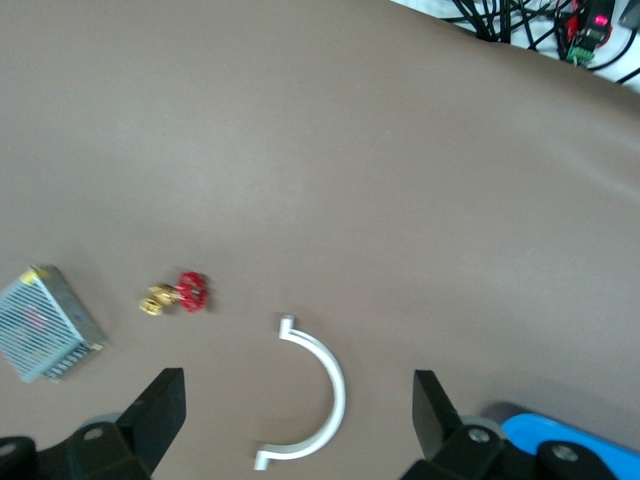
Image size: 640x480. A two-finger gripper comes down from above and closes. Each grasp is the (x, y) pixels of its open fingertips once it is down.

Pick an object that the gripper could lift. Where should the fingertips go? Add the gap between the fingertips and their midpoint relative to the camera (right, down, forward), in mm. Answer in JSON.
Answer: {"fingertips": [[175, 294], [216, 287]], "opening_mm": 55, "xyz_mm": [-164, 60, 496]}

